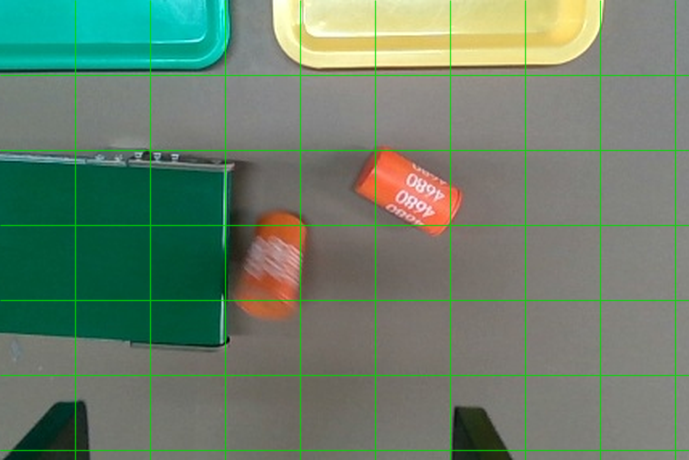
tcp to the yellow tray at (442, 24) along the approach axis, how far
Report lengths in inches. 15.1 in
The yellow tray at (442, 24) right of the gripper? yes
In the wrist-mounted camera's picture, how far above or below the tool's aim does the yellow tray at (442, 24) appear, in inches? up 6.4 in
